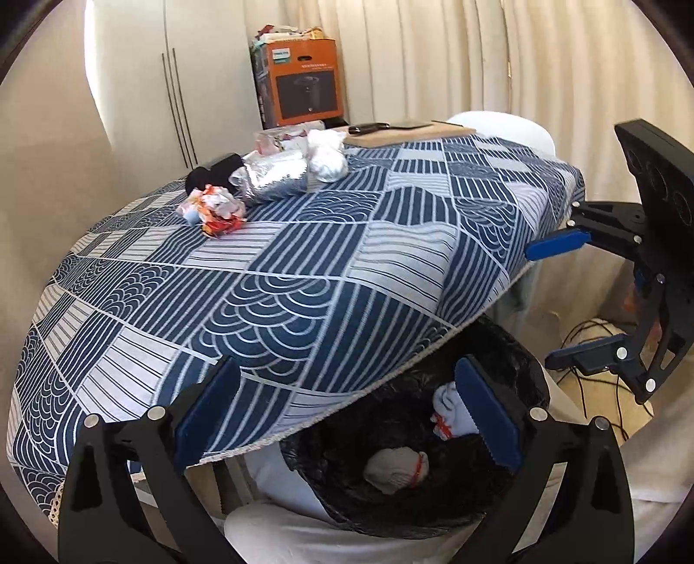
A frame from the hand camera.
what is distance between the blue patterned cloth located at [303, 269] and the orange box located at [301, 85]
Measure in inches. ~59.5 inches
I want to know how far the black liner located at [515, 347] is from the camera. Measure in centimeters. It's about 23.0 centimeters away.
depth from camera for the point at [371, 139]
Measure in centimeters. Around 44.6 centimeters.
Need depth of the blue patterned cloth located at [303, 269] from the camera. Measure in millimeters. Approximately 179 millimeters.
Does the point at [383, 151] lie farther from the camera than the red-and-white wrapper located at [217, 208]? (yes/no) yes
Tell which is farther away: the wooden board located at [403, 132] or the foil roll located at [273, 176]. Probably the wooden board.
